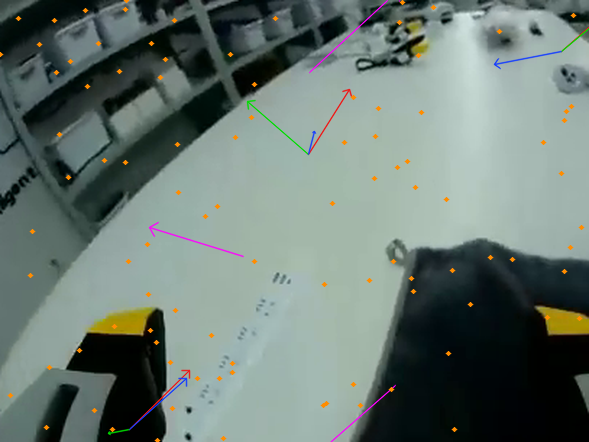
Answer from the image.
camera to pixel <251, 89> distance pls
About 2779 mm.

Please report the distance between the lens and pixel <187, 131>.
About 2629 mm.

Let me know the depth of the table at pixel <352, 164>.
About 499 mm.

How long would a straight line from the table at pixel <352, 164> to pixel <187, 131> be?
About 2496 mm.

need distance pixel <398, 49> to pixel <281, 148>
About 512 mm.

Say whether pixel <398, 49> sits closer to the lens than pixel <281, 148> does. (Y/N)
N.

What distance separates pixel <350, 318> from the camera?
About 303 mm.

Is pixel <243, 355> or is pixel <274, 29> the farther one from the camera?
Pixel <274, 29>.

